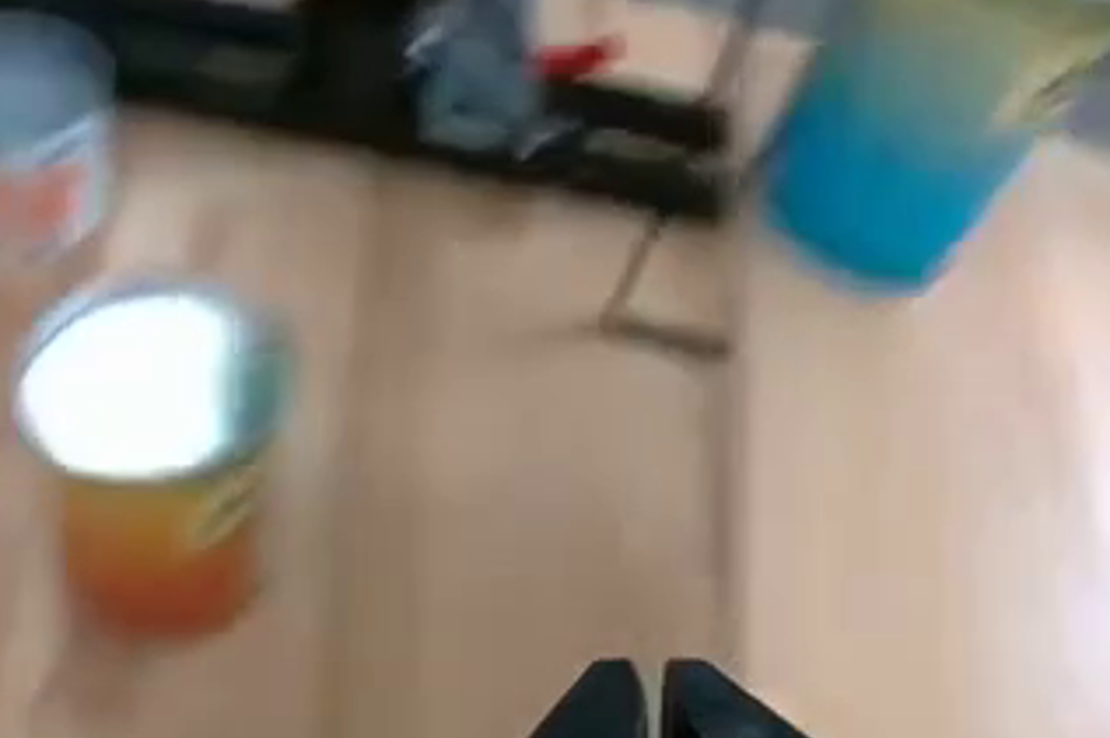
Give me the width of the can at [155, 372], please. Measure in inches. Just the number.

2.3

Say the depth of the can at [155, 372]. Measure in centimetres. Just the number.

29.7

